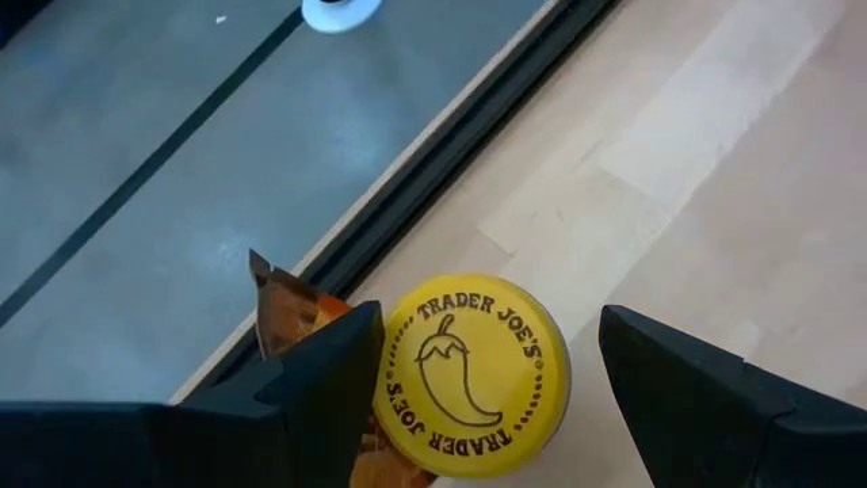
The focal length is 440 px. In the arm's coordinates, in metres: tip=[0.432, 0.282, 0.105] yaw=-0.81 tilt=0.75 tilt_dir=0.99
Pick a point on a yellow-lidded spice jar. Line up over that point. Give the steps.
Yellow-lidded spice jar: pixel (466, 373)
Going straight down, the gripper lands at: (478, 324)
Gap right in the image ≈ -0.002 m
Gap up in the image ≈ -0.012 m
Image right, in the arm's axes = (cos(yaw), sin(yaw)) = (cos(-0.81), sin(-0.81)) = (0.689, -0.724)
Image up, in the arm's axes = (-sin(yaw), cos(yaw)) = (0.724, 0.689)
Move = gap right × image right + gap up × image up = -0.002 × (0.689, -0.724) + (-0.012) × (0.724, 0.689) = (-0.010, -0.007) m
Target = tip + move = (0.432, 0.282) + (-0.010, -0.007) = (0.422, 0.275) m
Distance to move = √((-0.010)² + (-0.007)²) = 0.012 m
Lined up to begin with (within 0.02 m)? 0.012 < 0.02, so yes
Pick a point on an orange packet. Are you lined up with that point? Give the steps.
Orange packet: pixel (293, 312)
Going straight down, the gripper lands at: (478, 324)
Gap right in the image ≈ -0.056 m
Gap up in the image ≈ 0.008 m
Image right, in the arm's axes = (cos(yaw), sin(yaw)) = (cos(-0.81), sin(-0.81)) = (0.689, -0.724)
Image up, in the arm's axes = (-sin(yaw), cos(yaw)) = (0.724, 0.689)
Move = gap right × image right + gap up × image up = -0.056 × (0.689, -0.724) + 0.008 × (0.724, 0.689) = (-0.033, 0.046) m
Target = tip + move = (0.432, 0.282) + (-0.033, 0.046) = (0.399, 0.328) m
Distance to move = √((-0.033)² + 0.046²) = 0.057 m
Lined up (within 0.02 m)? 0.057 ≥ 0.02, so no
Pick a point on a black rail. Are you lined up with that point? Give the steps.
Black rail: pixel (447, 149)
Going straight down, the gripper lands at: (478, 324)
Gap right in the image ≈ -0.023 m
Gap up in the image ≈ 0.110 m
Image right, in the arm's axes = (cos(yaw), sin(yaw)) = (cos(-0.81), sin(-0.81)) = (0.689, -0.724)
Image up, in the arm's axes = (-sin(yaw), cos(yaw)) = (0.724, 0.689)
Move = gap right × image right + gap up × image up = -0.023 × (0.689, -0.724) + 0.110 × (0.724, 0.689) = (0.064, 0.092) m
Target = tip + move = (0.432, 0.282) + (0.064, 0.092) = (0.496, 0.374) m
Distance to move = √(0.064² + 0.092²) = 0.112 m
Lined up (within 0.02 m)? 0.112 ≥ 0.02, so no
